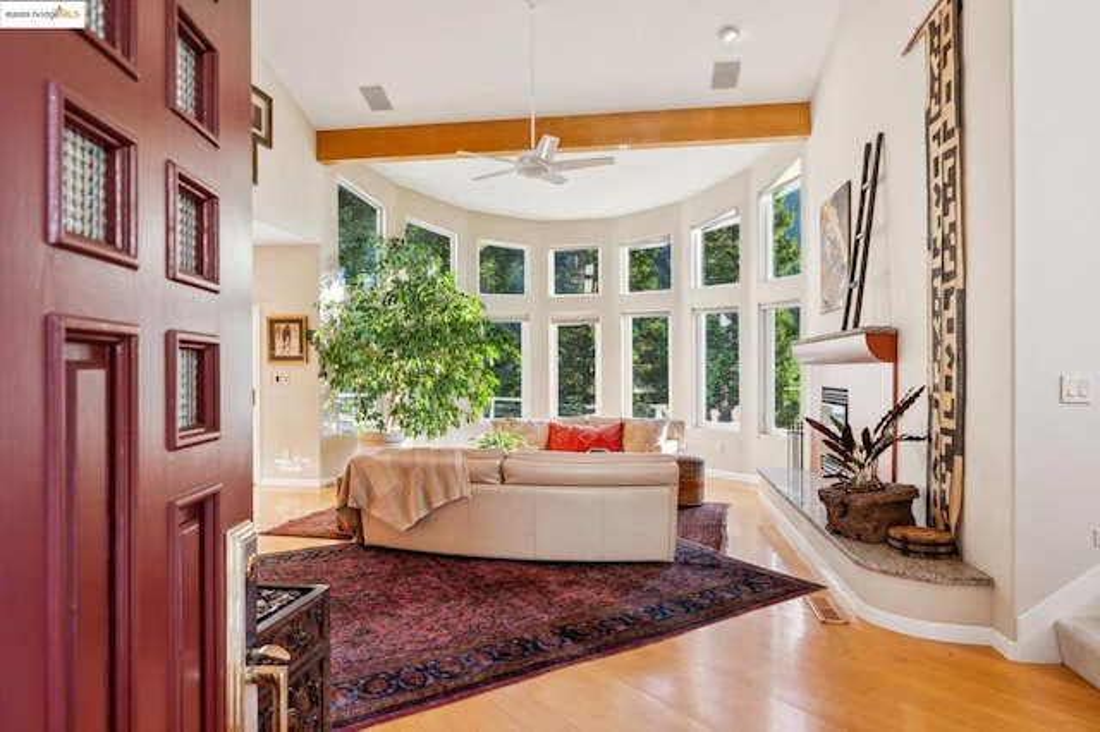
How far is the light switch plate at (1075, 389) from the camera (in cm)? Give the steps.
Endpoints: (1059, 389), (1090, 389)
Actual size ≈ 13.6 cm
Apparent size = 1090 - 1059 = 31 px
Focal length ≈ 640 px
Distance from the camera = focal length · actual size / apparent size = 640 · 13.6 / 31 = 280.8 cm
